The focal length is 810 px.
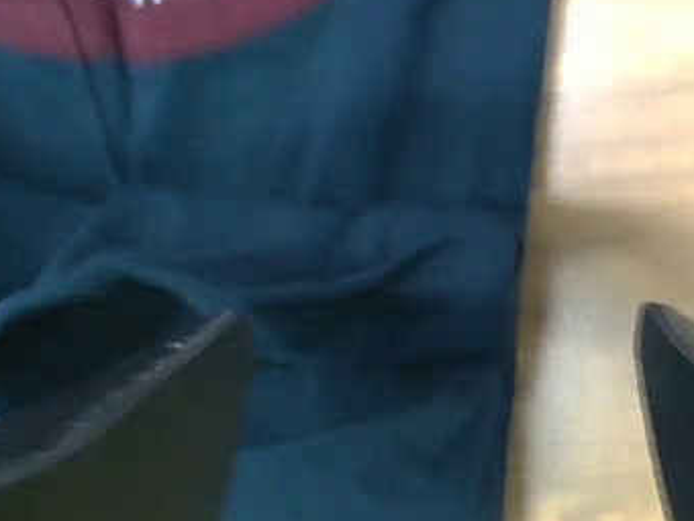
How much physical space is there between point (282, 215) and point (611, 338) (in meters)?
0.099

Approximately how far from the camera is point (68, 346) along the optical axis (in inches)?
10.04

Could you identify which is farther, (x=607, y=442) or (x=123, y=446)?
(x=607, y=442)

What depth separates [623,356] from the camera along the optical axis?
21.3cm

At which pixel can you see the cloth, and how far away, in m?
(219,135), 0.249 m

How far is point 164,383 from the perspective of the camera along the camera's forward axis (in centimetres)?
11.4

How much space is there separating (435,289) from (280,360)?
49 millimetres

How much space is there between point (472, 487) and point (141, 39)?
16.7 centimetres

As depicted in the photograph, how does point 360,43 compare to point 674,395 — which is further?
point 360,43

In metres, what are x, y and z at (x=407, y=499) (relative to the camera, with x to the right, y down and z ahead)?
(0.018, 0.071, 0.242)

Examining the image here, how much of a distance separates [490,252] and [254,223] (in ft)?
0.229

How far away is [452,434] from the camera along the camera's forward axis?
0.234m

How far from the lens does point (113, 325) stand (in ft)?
0.836

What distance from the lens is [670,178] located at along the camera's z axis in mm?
199

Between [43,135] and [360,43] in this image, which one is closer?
[360,43]

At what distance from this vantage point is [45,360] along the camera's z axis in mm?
254

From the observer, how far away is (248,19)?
239 millimetres

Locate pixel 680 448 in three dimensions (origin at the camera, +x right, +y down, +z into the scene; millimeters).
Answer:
(50, 29, 117)
